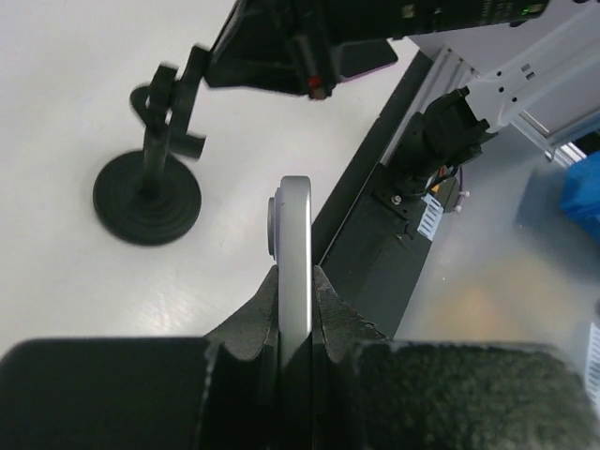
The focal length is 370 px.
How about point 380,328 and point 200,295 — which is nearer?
point 200,295

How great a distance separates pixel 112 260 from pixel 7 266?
90 mm

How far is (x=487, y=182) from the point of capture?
64.1 centimetres

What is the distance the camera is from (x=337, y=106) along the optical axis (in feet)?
1.846

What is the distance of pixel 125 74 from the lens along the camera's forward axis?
447mm

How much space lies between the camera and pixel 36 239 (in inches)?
14.14

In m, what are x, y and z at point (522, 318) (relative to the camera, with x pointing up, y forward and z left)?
(-0.138, 0.576, -0.349)

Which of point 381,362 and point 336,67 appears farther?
point 336,67

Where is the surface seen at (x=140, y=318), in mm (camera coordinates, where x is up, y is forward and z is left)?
(-89, 374, 165)

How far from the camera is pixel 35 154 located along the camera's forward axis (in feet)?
1.253

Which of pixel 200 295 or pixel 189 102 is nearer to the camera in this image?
pixel 189 102

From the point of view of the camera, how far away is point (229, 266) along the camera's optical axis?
42.5 centimetres

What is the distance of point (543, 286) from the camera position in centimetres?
61.7

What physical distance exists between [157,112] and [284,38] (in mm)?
99

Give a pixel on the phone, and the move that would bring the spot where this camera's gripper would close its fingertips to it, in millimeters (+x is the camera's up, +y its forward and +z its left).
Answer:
(295,244), offset (14, -52, 0)

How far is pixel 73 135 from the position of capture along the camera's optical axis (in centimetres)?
40.2

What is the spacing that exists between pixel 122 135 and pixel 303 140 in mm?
232

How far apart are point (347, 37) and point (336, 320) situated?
168mm
